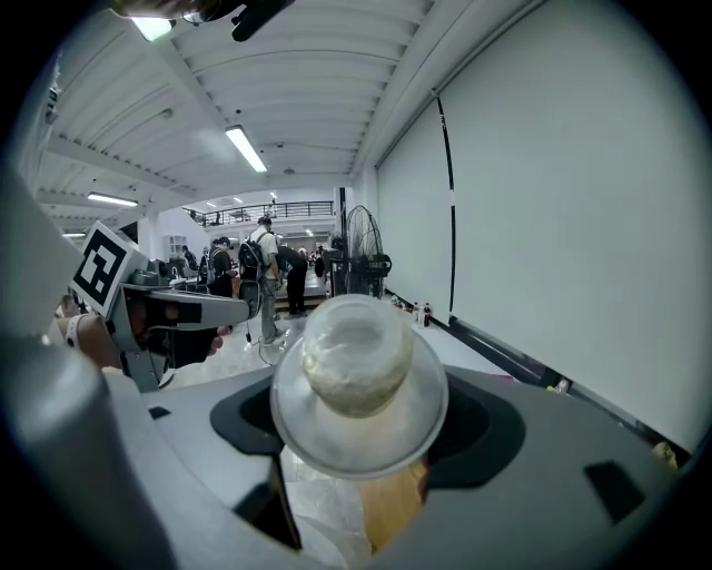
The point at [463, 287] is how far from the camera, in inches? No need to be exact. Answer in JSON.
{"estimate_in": 44}
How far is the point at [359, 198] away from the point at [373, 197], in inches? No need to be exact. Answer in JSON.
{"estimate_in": 17}
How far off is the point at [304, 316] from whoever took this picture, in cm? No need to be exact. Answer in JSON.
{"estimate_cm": 287}
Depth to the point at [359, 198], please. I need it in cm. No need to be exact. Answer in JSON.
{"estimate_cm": 297}
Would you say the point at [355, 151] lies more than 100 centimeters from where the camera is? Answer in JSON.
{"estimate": true}
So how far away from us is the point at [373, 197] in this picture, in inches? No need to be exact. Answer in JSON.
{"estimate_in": 103}
